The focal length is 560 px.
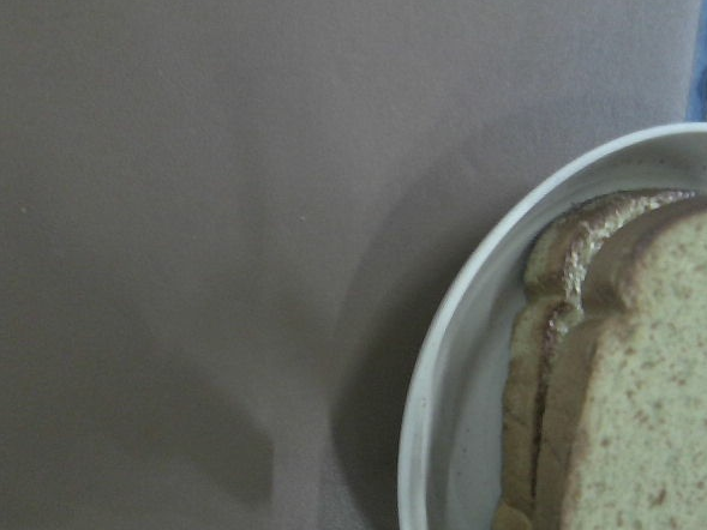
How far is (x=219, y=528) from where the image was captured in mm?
165

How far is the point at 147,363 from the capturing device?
0.508 ft

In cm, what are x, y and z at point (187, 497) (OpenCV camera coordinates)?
(-4.8, 6.7, 16.2)

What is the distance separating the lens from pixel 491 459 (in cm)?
17.7

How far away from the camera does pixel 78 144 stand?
0.144 meters

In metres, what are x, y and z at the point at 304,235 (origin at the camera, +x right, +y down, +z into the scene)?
(-0.014, -0.009, 0.163)

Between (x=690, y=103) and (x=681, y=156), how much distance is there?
0.037 m

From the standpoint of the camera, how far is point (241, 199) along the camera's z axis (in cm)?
15.7

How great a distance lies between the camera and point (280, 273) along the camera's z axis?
162mm

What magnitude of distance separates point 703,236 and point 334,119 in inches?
4.00

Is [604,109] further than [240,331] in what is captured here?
Yes

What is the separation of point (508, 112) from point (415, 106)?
0.105ft

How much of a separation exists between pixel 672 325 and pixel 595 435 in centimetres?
3.3

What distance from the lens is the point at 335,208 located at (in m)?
0.165

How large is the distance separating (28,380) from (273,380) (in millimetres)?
64

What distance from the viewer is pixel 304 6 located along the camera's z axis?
15.6 centimetres

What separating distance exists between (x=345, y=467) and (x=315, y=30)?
0.430 feet

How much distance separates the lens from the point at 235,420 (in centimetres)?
16.3

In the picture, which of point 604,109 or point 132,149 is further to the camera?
point 604,109

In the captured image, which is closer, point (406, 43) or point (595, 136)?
point (406, 43)

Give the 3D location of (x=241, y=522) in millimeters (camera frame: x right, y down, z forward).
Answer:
(-33, 77, 167)
